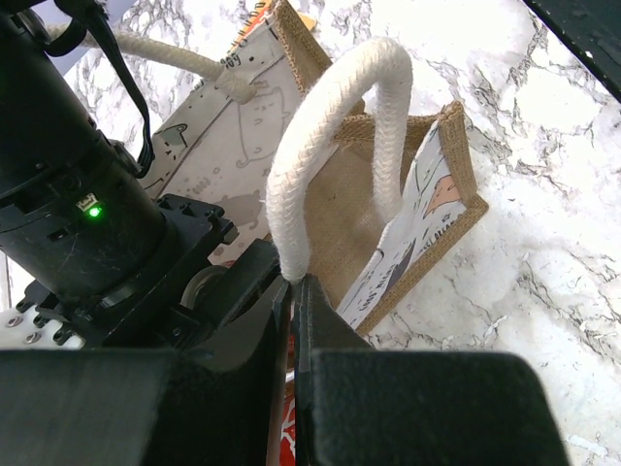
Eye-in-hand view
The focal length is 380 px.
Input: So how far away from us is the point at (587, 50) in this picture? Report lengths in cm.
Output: approx. 27.3cm
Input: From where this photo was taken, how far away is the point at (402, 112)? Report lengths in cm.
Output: approx. 11.4cm
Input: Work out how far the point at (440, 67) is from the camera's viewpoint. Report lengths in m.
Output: approx. 0.320m
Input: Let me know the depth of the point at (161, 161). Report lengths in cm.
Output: approx. 23.2cm
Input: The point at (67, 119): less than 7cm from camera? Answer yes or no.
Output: no
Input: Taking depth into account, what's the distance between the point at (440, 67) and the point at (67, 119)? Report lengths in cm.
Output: approx. 28.9cm
